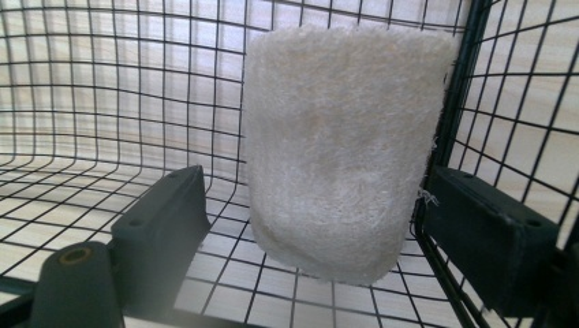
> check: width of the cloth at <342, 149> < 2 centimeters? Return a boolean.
false
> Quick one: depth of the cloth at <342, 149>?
approx. 8.1 centimeters
